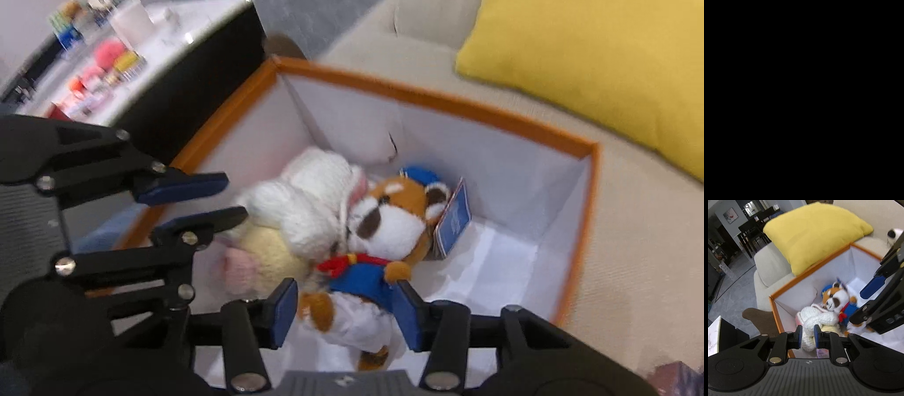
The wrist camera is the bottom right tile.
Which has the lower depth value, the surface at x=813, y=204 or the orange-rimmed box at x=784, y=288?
the orange-rimmed box at x=784, y=288

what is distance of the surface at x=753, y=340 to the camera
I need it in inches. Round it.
3 inches

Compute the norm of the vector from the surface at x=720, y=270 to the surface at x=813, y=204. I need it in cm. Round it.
392 centimetres

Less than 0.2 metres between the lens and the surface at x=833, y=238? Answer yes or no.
no

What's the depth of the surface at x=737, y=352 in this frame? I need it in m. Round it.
0.06 metres

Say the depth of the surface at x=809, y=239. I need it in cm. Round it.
38 centimetres

